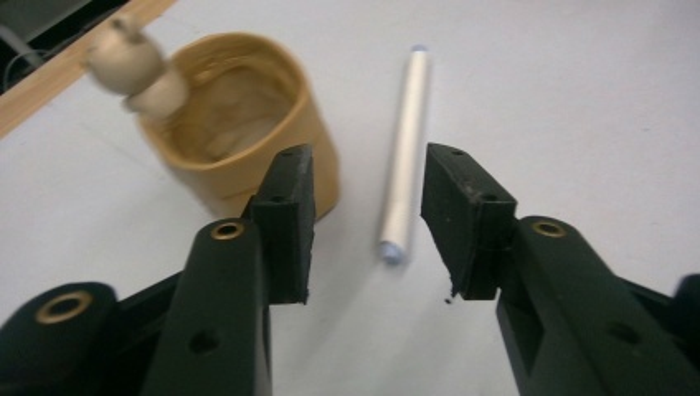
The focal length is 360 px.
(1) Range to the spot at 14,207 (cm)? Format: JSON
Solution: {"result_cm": 23.3}
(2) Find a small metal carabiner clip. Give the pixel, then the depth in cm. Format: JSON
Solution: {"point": null, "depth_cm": null}
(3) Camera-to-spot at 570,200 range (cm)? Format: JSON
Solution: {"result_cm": 17.5}
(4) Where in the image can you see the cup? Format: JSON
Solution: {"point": [215, 177]}
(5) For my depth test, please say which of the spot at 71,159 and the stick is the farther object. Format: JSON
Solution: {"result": "spot at 71,159"}
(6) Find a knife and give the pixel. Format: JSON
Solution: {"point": null}
